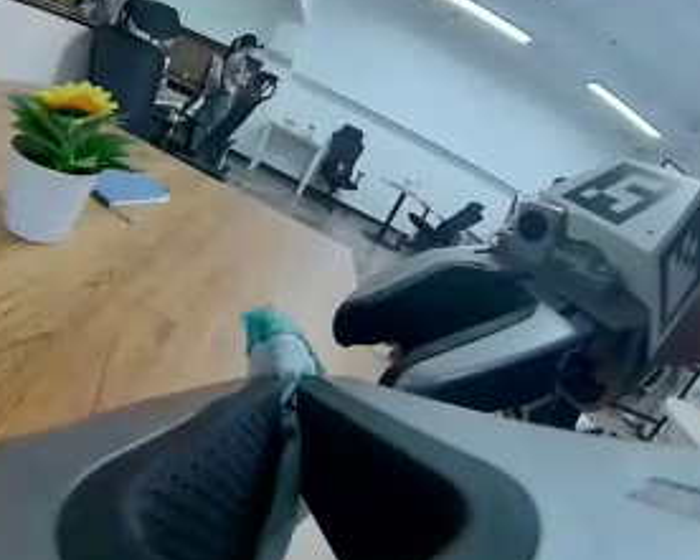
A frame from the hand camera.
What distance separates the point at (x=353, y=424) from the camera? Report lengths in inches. Roughly 3.5 in from the viewpoint.
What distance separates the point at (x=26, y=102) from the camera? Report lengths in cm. 26.2 cm or so.
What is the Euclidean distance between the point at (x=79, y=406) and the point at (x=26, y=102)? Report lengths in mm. It comes to 288 mm.
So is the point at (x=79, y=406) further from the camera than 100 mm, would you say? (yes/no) yes
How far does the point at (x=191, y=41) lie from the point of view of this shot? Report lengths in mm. It's roughly 3802 mm from the lens.
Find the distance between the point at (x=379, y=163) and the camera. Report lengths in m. Maybe 4.791 m.
